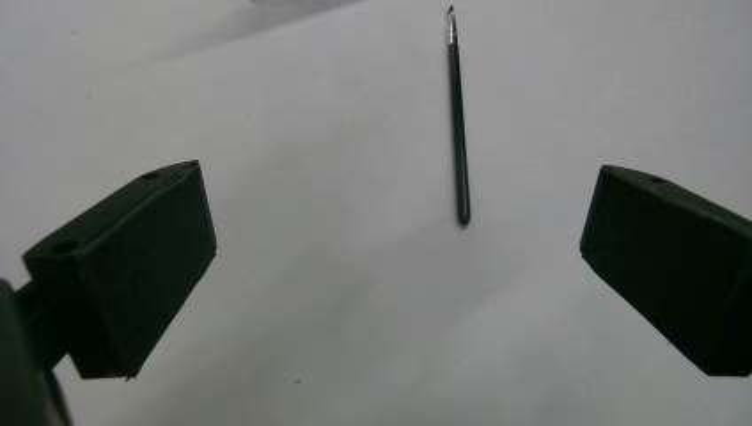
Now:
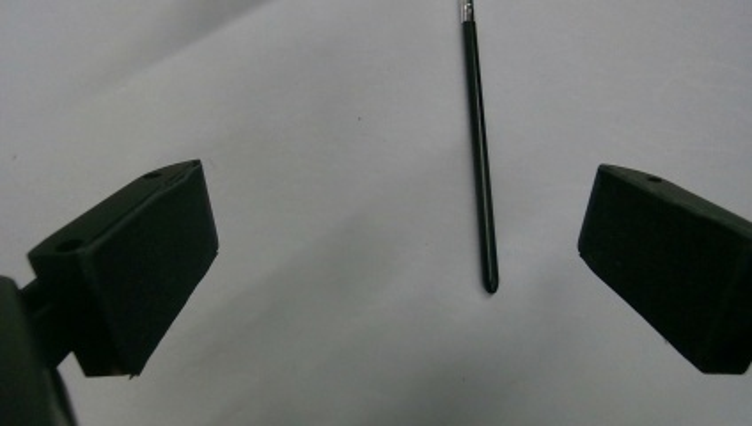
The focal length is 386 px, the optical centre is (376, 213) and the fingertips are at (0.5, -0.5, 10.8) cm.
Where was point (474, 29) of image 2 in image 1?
[457, 51]
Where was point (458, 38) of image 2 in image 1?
[445, 56]
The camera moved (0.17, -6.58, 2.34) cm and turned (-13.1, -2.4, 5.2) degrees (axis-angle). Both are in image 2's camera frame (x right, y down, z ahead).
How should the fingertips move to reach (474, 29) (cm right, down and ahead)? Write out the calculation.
In image 1: (457, 51)
Lens distortion: small
Without the rotation = (457, 51) rotated by (13.1, 2.4, -5.2) degrees = (465, -77)
Disparity in y = -77 - 29 = -106 px
Pixels from centre = -77 - 213 = -290 px
Depth = (focal length * move down - pixels from centre * move ahead) / disparity = (386 * (-6.58) - (-290) * 2.34) / (-106) = (-2539.88 - (-678.6)) / (-106) = -1861.28 / (-106) = 17.6 cm
Right of the camera = (x - centre x) * depth / focal length = (474 - 376) * 17.6 / 386 = 4.5 cm
Down from the camera = (y - centre y) * depth / focal length = (29 - 213) * 17.6 / 386 = -8.4 cm
From the fingertips = (right, down, depth) - fingertips = (4.5, -8.4, 17.6) - (0.5, -0.5, 10.8) = (4.0, -7.9, 6.8) cm
Between the fingers? no
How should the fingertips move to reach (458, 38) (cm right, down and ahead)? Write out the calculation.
In image 1: (445, 56)
Lens distortion: small
Without the rotation = (445, 56) rotated by (13.1, 2.4, -5.2) degrees = (451, -69)
Disparity in y = -69 - 38 = -107 px
Pixels from centre = -69 - 213 = -282 px
Depth = (focal length * move down - pixels from centre * move ahead) / disparity = (386 * (-6.58) - (-282) * 2.34) / (-107) = (-2539.88 - (-659.88)) / (-107) = -1880 / (-107) = 17.6 cm
Right of the camera = (x - centre x) * depth / focal length = (458 - 376) * 17.6 / 386 = 3.7 cm
Down from the camera = (y - centre y) * depth / focal length = (38 - 213) * 17.6 / 386 = -8.0 cm
From the fingertips = (right, down, depth) - fingertips = (3.7, -8.0, 17.6) - (0.5, -0.5, 10.8) = (3.2, -7.5, 6.8) cm
Between the fingers? no
